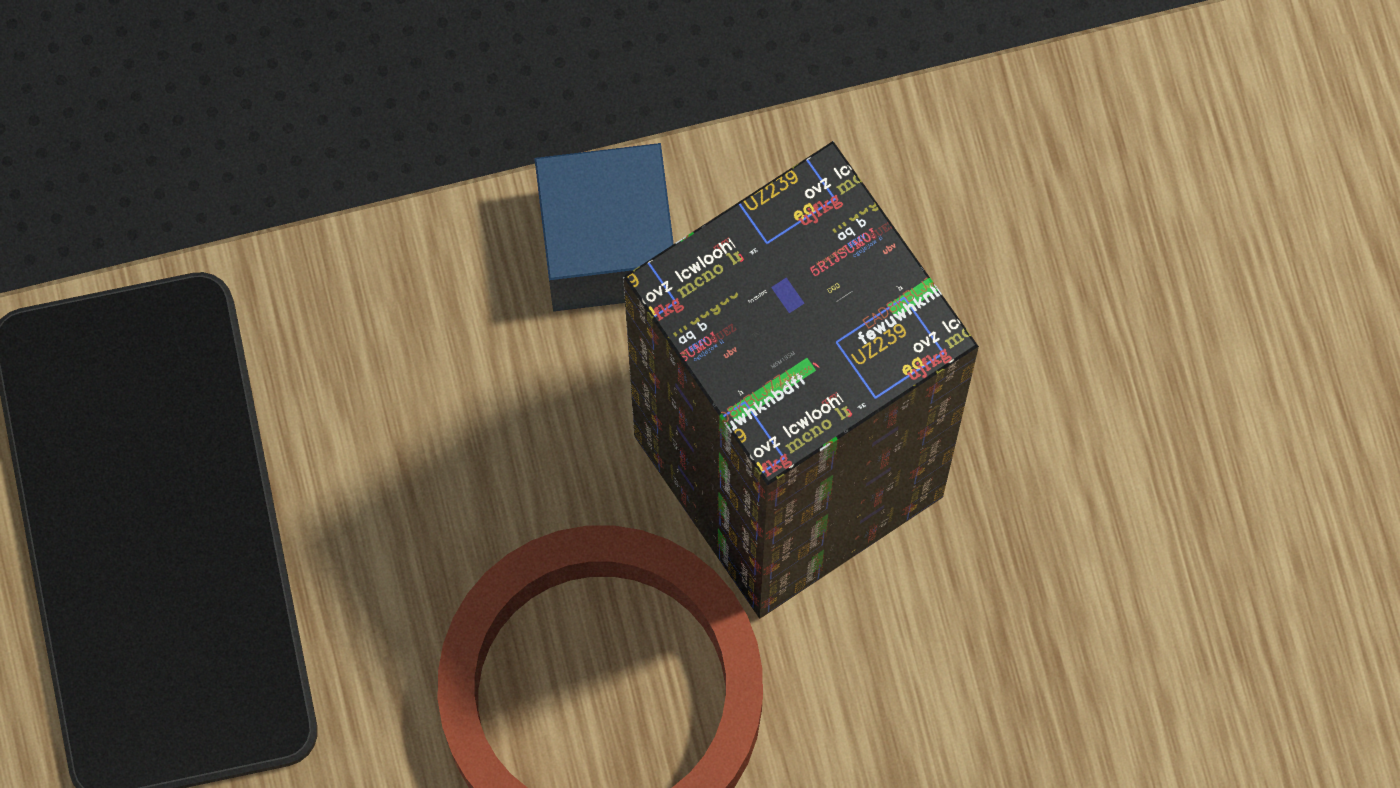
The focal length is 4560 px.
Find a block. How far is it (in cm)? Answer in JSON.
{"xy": [601, 220], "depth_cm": 139.3}
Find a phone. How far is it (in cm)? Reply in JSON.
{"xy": [154, 537], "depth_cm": 140.2}
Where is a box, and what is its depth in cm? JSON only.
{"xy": [796, 378], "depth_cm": 122.2}
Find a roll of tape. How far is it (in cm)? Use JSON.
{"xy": [600, 560], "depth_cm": 138.4}
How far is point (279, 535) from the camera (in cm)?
140.5
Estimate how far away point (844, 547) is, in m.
1.382
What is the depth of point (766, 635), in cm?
140.3
